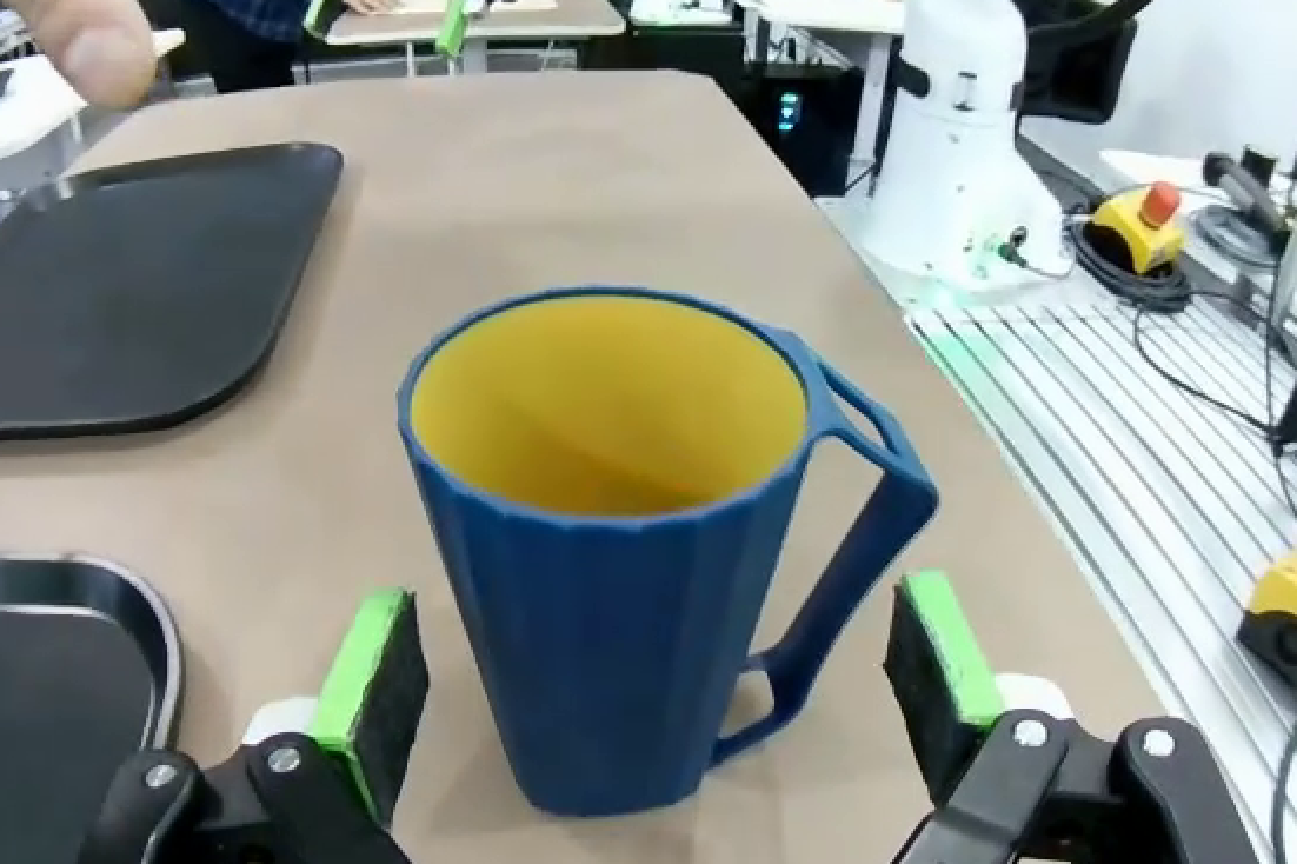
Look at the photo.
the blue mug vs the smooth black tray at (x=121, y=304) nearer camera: The blue mug.
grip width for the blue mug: 98 millimetres.
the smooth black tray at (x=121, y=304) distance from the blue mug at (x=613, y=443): 349 millimetres.
